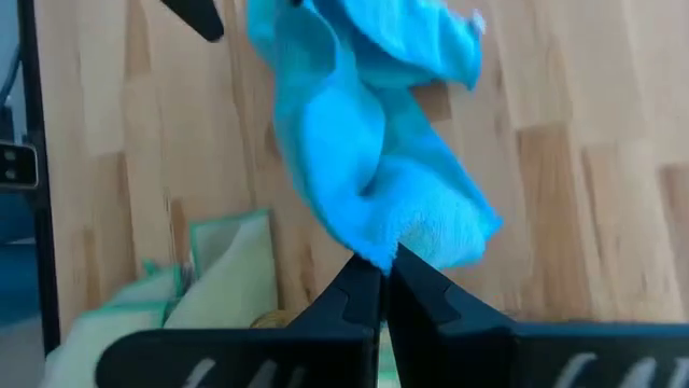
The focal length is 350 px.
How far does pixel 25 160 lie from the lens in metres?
0.341

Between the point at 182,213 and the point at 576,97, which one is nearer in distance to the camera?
the point at 576,97

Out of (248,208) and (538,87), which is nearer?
(538,87)

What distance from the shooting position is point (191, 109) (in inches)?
12.99

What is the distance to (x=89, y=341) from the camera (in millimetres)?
267

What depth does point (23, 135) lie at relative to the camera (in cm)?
36.2

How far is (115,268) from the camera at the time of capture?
0.337m

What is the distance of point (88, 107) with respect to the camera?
1.158 feet

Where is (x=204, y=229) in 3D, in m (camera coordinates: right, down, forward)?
(-0.130, 0.031, 0.315)

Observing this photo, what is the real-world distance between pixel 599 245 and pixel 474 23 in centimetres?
19.6

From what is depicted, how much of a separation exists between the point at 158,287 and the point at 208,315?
0.065 meters

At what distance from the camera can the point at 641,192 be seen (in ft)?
0.830

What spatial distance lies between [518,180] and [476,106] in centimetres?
6.7

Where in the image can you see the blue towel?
(401,239)

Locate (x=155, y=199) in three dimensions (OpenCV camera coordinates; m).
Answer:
(-0.184, 0.004, 0.332)

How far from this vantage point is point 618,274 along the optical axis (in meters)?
0.253

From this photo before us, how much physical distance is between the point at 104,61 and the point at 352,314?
0.413 m
